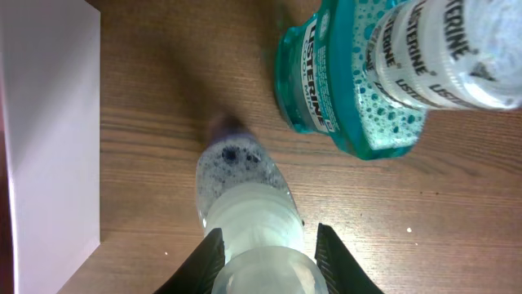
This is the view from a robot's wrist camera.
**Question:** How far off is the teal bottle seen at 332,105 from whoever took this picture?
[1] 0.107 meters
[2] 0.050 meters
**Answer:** 1

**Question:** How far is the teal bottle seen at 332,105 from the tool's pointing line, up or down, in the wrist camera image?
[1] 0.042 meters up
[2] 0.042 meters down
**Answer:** 1

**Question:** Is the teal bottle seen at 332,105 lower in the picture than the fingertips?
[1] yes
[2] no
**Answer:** 2

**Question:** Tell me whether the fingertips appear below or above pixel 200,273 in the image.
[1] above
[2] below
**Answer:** 1

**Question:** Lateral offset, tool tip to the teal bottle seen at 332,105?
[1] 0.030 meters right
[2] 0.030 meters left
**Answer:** 1

